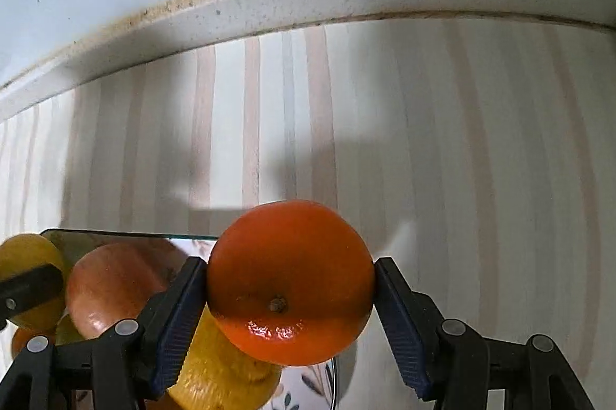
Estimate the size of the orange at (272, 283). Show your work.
Real size ≈ 5.3 cm
Opposite edges: (206, 283), (374, 283)
Size in pixels = 374 − 206 = 168 px
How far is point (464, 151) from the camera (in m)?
0.17
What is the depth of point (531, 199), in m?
0.16
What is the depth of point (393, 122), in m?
0.18
